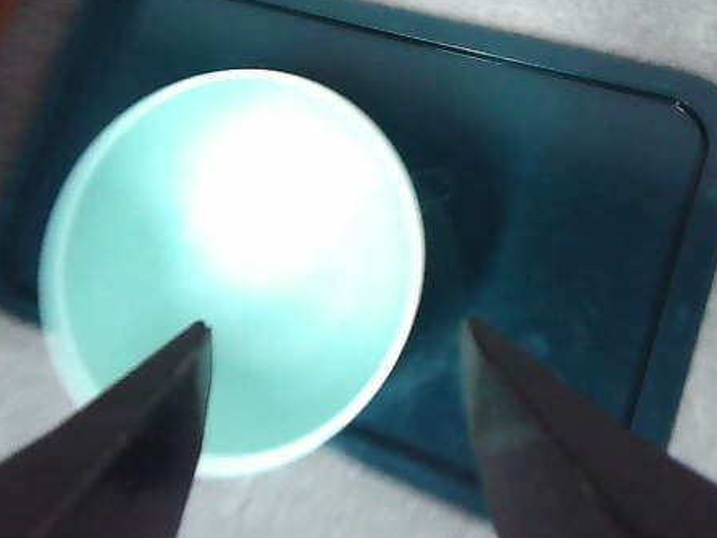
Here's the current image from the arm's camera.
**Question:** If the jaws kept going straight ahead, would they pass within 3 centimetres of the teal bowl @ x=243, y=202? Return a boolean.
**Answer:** False

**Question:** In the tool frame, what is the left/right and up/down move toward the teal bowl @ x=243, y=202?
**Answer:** 3.5 centimetres left, 4.2 centimetres down

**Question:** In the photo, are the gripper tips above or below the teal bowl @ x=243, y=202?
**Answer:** Below

